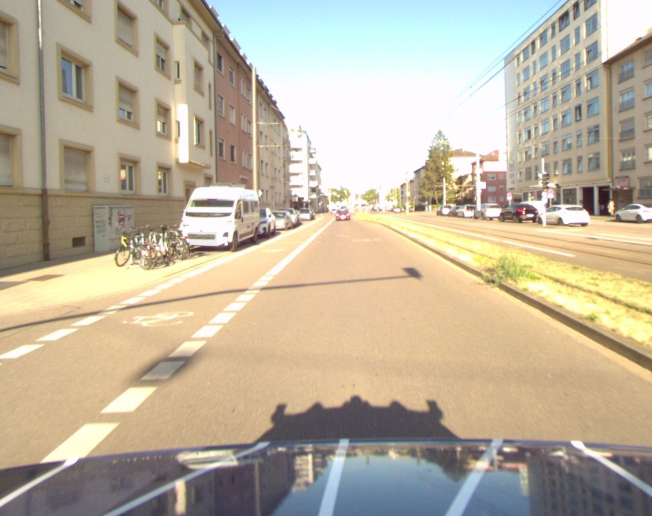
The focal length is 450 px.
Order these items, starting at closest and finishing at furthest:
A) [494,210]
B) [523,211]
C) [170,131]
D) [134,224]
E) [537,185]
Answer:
[134,224] → [170,131] → [523,211] → [494,210] → [537,185]

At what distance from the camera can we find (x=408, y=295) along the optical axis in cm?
875

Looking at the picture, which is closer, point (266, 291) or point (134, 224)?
point (266, 291)

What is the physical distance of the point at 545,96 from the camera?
55063mm

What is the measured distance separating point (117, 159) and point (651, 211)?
3400 centimetres

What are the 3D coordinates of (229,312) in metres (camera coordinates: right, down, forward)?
(-1.55, 0.85, 7.64)

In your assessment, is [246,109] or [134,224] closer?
[134,224]

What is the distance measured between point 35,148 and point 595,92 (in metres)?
49.1

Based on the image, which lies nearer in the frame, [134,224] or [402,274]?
[402,274]

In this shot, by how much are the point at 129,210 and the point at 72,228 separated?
2.84 metres

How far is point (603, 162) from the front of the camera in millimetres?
43205

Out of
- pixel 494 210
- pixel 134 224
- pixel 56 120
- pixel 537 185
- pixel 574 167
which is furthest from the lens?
pixel 537 185

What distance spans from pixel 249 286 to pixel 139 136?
1298 centimetres

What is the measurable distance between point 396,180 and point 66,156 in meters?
63.6

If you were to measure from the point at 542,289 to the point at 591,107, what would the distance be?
47.0 m

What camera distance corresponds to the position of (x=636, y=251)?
14.1m

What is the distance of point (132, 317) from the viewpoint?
755 cm

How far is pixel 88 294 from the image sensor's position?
9642 mm

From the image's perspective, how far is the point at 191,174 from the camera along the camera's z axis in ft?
85.5

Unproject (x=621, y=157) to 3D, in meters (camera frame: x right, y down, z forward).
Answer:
(28.20, -9.51, 41.06)

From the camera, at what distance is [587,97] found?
45239 millimetres

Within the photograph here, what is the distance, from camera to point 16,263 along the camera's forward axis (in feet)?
41.9

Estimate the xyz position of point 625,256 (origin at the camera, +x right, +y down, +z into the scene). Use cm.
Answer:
(893, -9, 1314)
